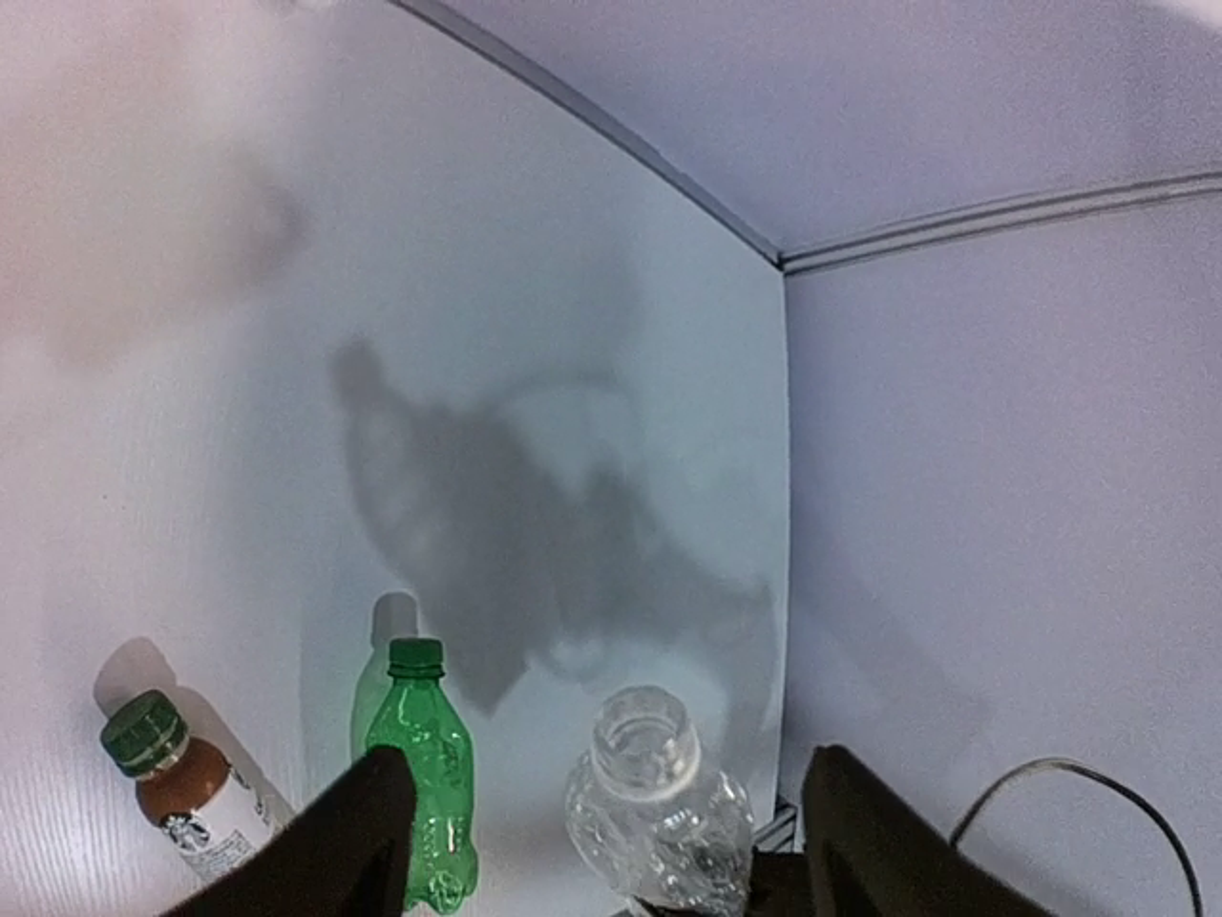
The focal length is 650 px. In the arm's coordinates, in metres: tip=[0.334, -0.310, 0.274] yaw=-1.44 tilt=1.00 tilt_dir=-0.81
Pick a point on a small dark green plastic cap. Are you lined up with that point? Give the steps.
Small dark green plastic cap: at (146, 730)
Where the gripper would land if it went straight down: (169, 588)
Gap right in the picture ≈ -0.026 m
Gap up in the picture ≈ -0.056 m
Picture right, in the arm's axes = (cos(yaw), sin(yaw)) = (cos(-1.44), sin(-1.44)) = (0.130, -0.991)
Picture up, in the arm's axes = (-sin(yaw), cos(yaw)) = (0.991, 0.130)
Move = gap right × picture right + gap up × picture up = -0.026 × (0.130, -0.991) + (-0.056) × (0.991, 0.130) = (-0.059, 0.018) m
Target = tip + move = (0.334, -0.310) + (-0.059, 0.018) = (0.275, -0.292) m
Distance to move = √((-0.059)² + 0.018²) = 0.062 m
Lined up (within 0.02 m)? 0.062 ≥ 0.02, so no
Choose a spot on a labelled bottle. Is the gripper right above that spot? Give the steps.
Labelled bottle: at (193, 793)
Where the gripper would land if it went straight down: (169, 588)
Gap right in the picture ≈ -0.009 m (measured parallel to the ground, though from here the point appears right of the landing spot)
Gap up in the picture ≈ -0.086 m
Picture right, in the arm's axes = (cos(yaw), sin(yaw)) = (cos(-1.44), sin(-1.44)) = (0.130, -0.991)
Picture up, in the arm's axes = (-sin(yaw), cos(yaw)) = (0.991, 0.130)
Move = gap right × picture right + gap up × picture up = -0.009 × (0.130, -0.991) + (-0.086) × (0.991, 0.130) = (-0.086, -0.002) m
Target = tip + move = (0.334, -0.310) + (-0.086, -0.002) = (0.248, -0.312) m
Distance to move = √((-0.086)² + (-0.002)²) = 0.086 m
Lined up (within 0.02 m)? 0.086 ≥ 0.02, so no
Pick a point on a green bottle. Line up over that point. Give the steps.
Green bottle: at (417, 721)
Where the gripper would land if it went straight down: (169, 588)
Gap right in the picture ≈ 0.118 m
Gap up in the picture ≈ -0.072 m
Picture right, in the arm's axes = (cos(yaw), sin(yaw)) = (cos(-1.44), sin(-1.44)) = (0.130, -0.991)
Picture up, in the arm's axes = (-sin(yaw), cos(yaw)) = (0.991, 0.130)
Move = gap right × picture right + gap up × picture up = 0.118 × (0.130, -0.991) + (-0.072) × (0.991, 0.130) = (-0.056, -0.126) m
Target = tip + move = (0.334, -0.310) + (-0.056, -0.126) = (0.278, -0.436) m
Distance to move = √((-0.056)² + (-0.126)²) = 0.138 m
Already lined up (within 0.02 m)? 0.138 ≥ 0.02, so no
